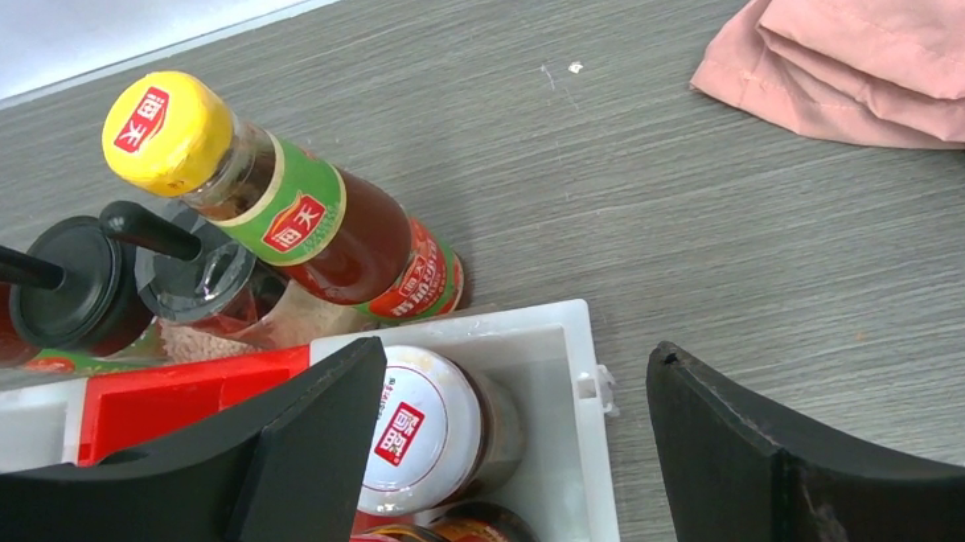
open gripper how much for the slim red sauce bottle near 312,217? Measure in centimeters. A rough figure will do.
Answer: approximately 4 cm
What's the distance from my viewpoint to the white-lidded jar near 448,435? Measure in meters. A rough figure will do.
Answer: approximately 0.20 m
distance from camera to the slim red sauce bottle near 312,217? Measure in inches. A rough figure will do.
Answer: approximately 8 in
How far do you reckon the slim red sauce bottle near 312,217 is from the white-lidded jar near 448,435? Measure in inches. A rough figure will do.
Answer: approximately 3 in
